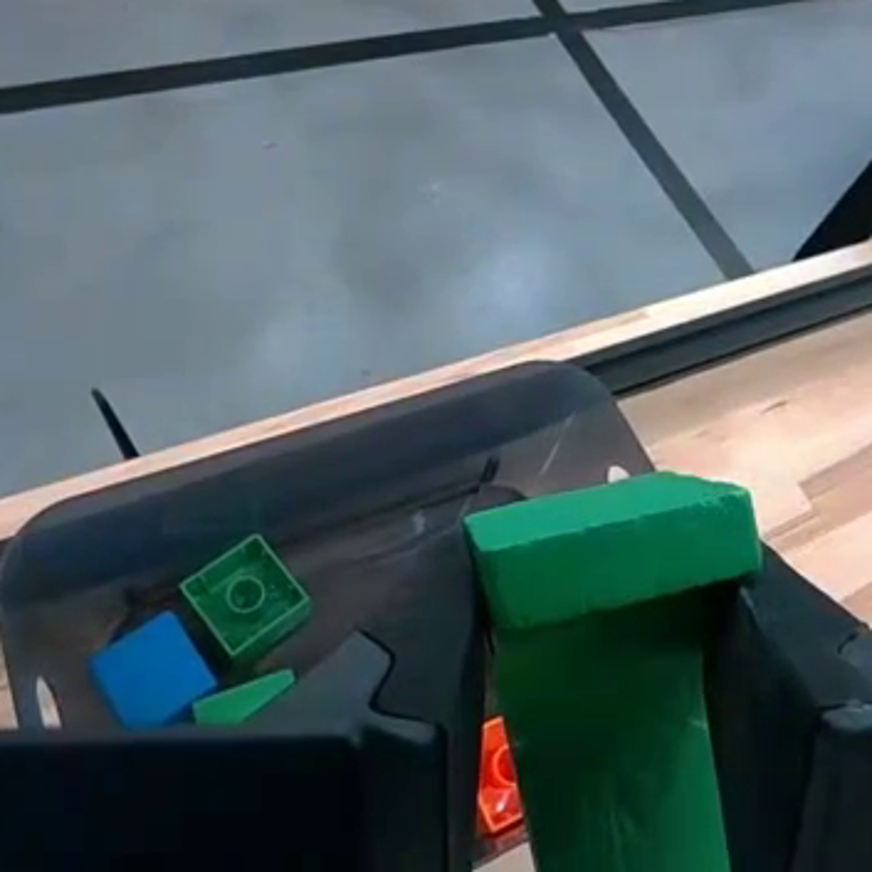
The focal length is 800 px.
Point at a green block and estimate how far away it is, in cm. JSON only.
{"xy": [248, 601], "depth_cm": 27.5}
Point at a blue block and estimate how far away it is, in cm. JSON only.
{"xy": [149, 670], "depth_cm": 24.6}
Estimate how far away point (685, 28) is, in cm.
204.3
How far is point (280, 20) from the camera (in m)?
1.768
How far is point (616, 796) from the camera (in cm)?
9.6
